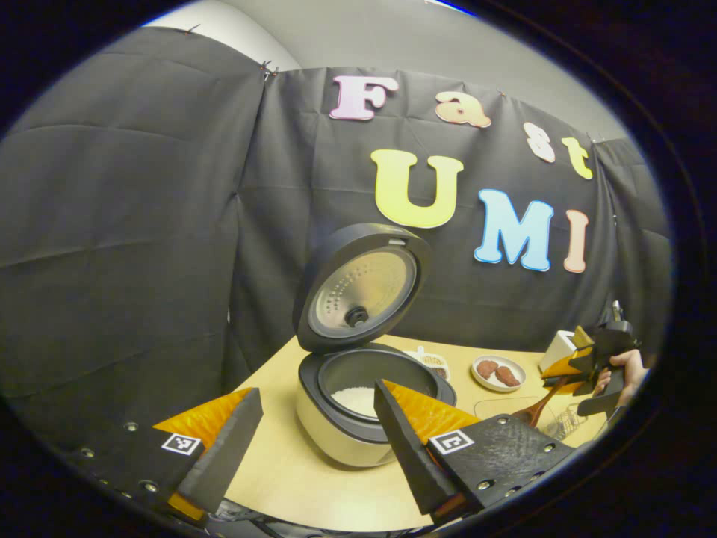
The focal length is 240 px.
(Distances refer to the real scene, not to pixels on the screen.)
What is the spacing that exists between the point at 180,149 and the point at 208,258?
0.488 m

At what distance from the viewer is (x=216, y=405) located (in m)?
0.093

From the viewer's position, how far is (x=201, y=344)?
760mm

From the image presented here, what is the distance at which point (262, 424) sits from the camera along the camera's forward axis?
0.365 m

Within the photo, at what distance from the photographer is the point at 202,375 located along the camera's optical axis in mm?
752

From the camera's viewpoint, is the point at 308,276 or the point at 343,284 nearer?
the point at 308,276

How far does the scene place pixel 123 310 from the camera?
1.454ft

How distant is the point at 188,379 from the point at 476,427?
1.040 m

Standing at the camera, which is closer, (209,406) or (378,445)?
(209,406)

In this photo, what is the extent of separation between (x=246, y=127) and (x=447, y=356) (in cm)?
137.9

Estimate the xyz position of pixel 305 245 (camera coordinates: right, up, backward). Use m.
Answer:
(-0.211, 0.108, -0.931)

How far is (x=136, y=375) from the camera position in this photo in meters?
0.455

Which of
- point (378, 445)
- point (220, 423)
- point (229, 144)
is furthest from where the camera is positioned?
point (229, 144)

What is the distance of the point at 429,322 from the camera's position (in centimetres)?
92.7

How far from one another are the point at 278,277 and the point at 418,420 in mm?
939

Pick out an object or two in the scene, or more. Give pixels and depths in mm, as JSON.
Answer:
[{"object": "rice cooker", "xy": [361, 403], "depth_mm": 412}]

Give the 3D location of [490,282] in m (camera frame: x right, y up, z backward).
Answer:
(0.550, -0.059, -0.880)

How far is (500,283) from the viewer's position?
2.870 ft
